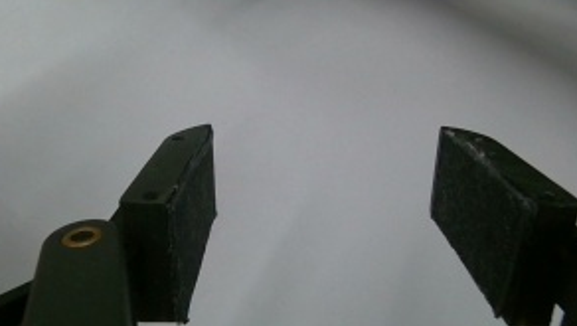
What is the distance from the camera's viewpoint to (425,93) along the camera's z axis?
0.268 metres

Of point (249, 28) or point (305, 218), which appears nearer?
point (305, 218)

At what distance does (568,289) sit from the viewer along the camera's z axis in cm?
7.4

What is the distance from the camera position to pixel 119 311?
5.5 centimetres

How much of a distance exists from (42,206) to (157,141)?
58 mm

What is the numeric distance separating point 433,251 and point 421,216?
0.019 metres

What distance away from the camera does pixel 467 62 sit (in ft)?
0.956

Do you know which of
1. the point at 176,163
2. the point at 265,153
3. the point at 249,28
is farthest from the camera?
the point at 249,28

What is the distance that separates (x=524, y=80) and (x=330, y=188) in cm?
17.5

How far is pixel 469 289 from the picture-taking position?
20.9 centimetres

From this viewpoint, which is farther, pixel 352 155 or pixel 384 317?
pixel 352 155

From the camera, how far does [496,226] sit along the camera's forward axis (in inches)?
3.20

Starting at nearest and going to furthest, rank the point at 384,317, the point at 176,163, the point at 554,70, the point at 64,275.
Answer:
the point at 64,275
the point at 176,163
the point at 384,317
the point at 554,70

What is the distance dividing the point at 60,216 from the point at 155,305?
0.424 feet

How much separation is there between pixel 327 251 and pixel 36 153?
14.1 centimetres

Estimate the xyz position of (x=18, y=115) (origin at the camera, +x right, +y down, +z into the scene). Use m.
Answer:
(-0.129, -0.023, 0.201)

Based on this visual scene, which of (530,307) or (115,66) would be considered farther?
(115,66)

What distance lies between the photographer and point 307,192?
0.215 metres

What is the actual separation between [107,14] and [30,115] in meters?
0.078

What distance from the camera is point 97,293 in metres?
0.058

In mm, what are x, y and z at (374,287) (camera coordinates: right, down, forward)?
(39, 57, 199)

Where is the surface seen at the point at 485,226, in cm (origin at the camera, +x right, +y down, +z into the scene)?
(3.9, 1.2, 8.5)

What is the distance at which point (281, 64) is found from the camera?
0.832 feet
